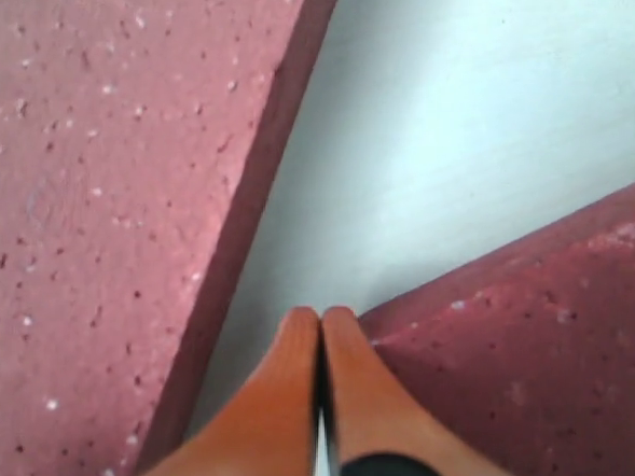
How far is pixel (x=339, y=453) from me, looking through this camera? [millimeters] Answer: Approximately 71 mm.
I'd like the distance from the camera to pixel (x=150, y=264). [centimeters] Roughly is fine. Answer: The camera is 10 cm from pixel (x=150, y=264).
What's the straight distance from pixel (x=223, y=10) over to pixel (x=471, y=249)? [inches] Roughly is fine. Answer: Estimated: 3 in.
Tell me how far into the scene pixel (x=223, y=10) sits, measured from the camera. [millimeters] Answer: Approximately 98 mm.
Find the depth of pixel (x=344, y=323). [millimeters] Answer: About 107 mm.
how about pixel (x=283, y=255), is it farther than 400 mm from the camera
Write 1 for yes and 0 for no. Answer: 0
